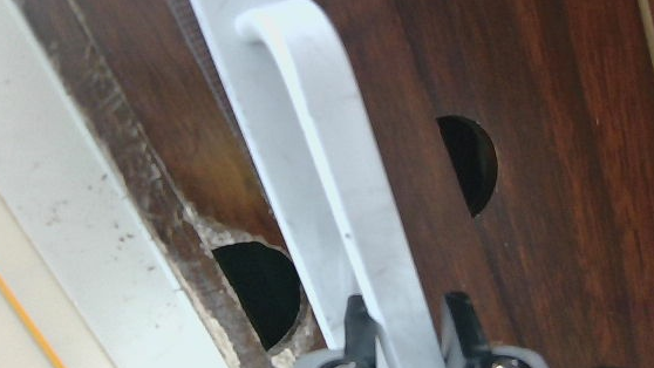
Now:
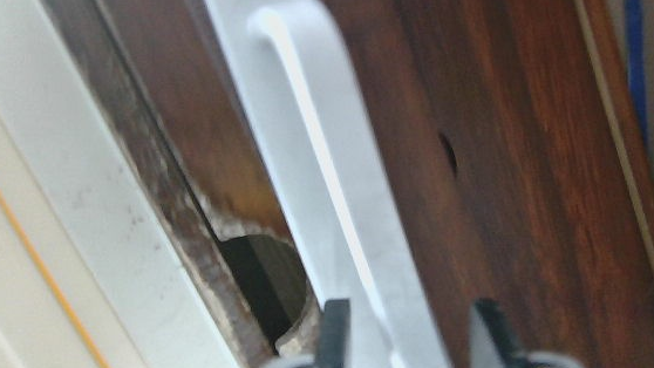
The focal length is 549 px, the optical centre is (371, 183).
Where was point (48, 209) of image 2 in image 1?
[16, 227]
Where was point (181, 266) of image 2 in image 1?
[179, 290]
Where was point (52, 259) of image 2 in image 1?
[22, 287]
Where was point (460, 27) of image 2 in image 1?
[505, 3]
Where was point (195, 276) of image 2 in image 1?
[196, 302]
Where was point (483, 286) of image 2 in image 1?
[522, 301]
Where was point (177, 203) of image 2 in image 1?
[173, 218]
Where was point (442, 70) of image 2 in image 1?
[484, 55]
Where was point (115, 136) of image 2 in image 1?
[96, 138]
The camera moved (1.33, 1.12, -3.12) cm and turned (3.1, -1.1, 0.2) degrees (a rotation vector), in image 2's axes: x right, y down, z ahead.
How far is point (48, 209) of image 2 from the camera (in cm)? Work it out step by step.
Match in image 1: (16, 227)
Lens distortion: small
Corrected for the turn = (16, 227) rotated by (-3.1, 1.1, -0.2) degrees = (29, 258)
Parallax in y = 258 - 209 = 49 px
Pixels from centre = 258 - 183 = 75 px
Depth = (focal length × move down - pixels from centre × move ahead) / parallax = (549 × 1.12 - 75 × (-3.12)) / 49 = (614.88 - (-234)) / 49 = 848.88 / 49 = 17.3 cm
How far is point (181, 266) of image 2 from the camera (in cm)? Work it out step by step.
Match in image 1: (179, 290)
Lens distortion: small
Corrected for the turn = (179, 290) rotated by (-3.1, 1.1, -0.2) degrees = (189, 321)
Parallax in y = 321 - 266 = 55 px
Pixels from centre = 321 - 183 = 138 px
Depth = (focal length × move down - pixels from centre × move ahead) / parallax = (549 × 1.12 - 138 × (-3.12)) / 55 = (614.88 - (-430.56)) / 55 = 1045.44 / 55 = 19.0 cm
